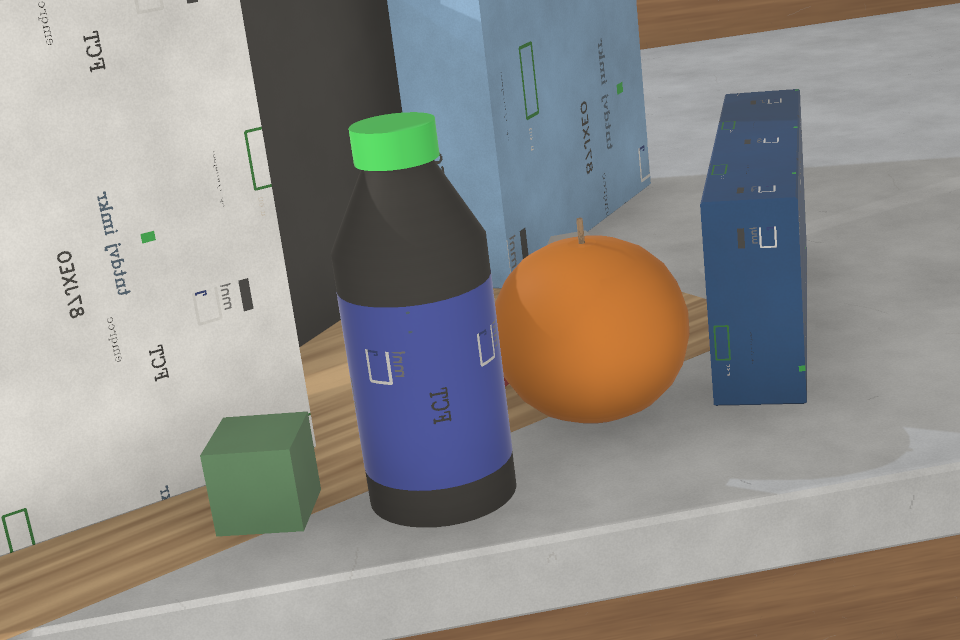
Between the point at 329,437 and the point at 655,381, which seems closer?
the point at 655,381

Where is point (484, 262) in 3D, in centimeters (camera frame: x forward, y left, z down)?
(51.8, -0.2, -2.0)

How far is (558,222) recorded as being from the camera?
2.659 feet

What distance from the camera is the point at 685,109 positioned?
110.7 cm

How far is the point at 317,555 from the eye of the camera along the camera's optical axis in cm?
52.5

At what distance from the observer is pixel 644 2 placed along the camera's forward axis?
4.390 feet

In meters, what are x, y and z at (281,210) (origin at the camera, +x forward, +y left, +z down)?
(0.704, 0.094, -0.052)

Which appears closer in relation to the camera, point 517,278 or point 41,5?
point 41,5

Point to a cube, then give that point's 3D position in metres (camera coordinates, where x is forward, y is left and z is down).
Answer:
[261, 474], at (0.536, 0.079, 0.056)

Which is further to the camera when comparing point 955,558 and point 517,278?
point 955,558

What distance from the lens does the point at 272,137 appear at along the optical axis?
694mm

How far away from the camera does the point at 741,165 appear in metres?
0.617

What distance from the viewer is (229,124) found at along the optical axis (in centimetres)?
55.7

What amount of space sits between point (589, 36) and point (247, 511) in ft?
1.300

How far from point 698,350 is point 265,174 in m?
0.214

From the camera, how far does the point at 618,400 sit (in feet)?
1.877

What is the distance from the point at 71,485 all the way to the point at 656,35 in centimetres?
91.0

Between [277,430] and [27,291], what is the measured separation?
103 mm
